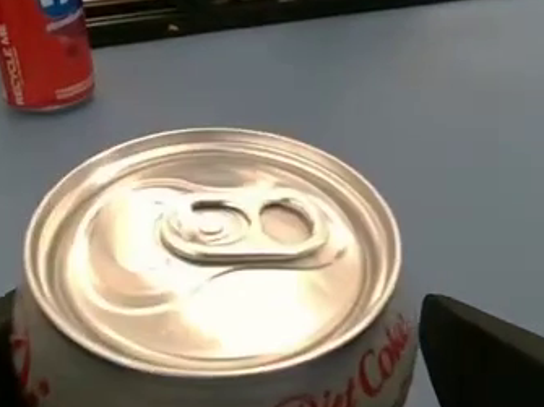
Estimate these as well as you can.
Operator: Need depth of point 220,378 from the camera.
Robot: Estimated at 61 mm.
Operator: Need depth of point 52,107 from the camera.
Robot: Estimated at 344 mm.
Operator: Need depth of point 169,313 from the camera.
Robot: Estimated at 67 mm.
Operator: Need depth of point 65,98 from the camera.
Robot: Estimated at 345 mm.
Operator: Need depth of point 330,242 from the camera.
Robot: Estimated at 80 mm.
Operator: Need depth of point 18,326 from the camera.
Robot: Estimated at 71 mm.
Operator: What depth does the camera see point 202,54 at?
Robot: Estimated at 445 mm.
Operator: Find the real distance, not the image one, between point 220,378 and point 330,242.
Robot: It's about 28 mm.
